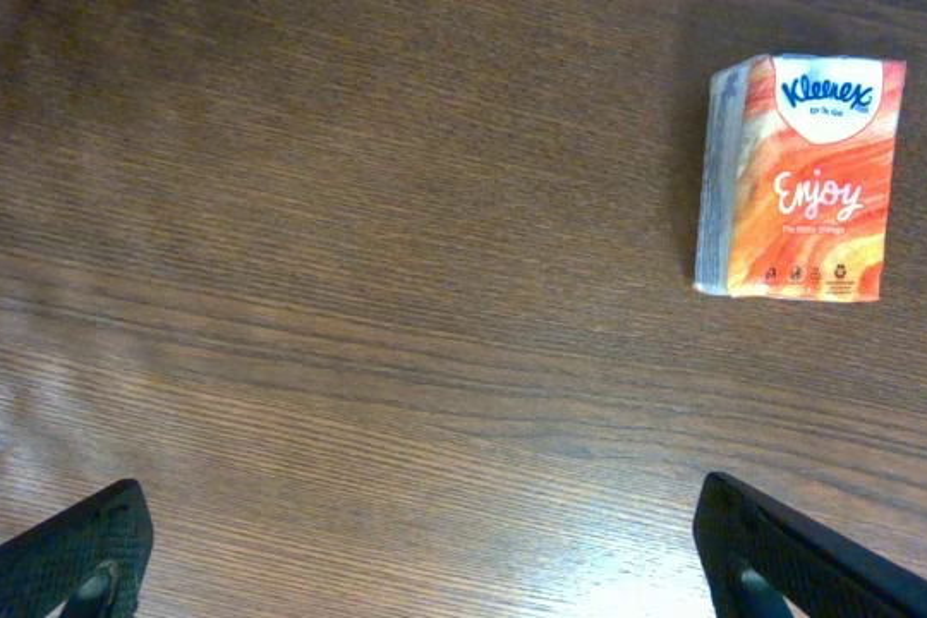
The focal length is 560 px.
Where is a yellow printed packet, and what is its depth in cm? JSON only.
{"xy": [800, 109], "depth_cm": 16.8}
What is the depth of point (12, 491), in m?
0.207
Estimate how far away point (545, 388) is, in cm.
20.6
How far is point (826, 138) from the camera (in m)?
0.170
